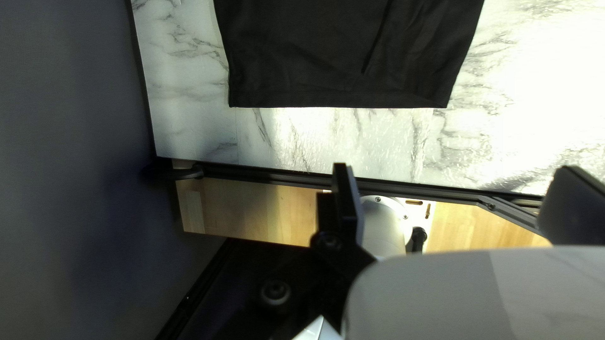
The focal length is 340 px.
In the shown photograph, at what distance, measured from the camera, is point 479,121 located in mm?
493

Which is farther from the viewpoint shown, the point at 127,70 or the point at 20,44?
the point at 127,70

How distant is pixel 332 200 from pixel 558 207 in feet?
0.299

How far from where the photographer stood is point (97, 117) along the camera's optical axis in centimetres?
49.8

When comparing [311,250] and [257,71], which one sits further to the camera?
[257,71]

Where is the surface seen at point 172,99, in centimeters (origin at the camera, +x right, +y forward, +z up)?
(-22.2, 57.5, 13.3)

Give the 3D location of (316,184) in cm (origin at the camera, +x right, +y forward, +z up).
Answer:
(2.1, 57.6, -1.0)

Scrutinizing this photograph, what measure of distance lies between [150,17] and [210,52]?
104mm

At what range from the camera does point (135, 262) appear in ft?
2.032

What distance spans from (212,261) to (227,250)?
0.077 m

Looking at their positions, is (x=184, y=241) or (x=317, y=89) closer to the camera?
(x=317, y=89)

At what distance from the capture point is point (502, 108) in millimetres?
480

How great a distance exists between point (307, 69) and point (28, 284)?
465mm

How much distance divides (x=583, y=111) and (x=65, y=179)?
2.313 feet

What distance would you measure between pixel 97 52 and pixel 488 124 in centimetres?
57.0

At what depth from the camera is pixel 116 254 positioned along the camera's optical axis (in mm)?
571

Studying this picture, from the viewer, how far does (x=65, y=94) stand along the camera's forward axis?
44.3 centimetres

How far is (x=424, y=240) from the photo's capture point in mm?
582

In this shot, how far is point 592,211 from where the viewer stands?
0.120 metres

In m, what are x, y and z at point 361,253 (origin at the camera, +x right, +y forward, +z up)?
(0.016, 0.098, -0.022)

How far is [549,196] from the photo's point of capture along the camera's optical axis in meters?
0.141

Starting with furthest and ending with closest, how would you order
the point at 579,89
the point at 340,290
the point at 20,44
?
the point at 579,89, the point at 20,44, the point at 340,290

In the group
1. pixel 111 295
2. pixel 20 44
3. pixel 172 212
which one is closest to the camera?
pixel 20 44
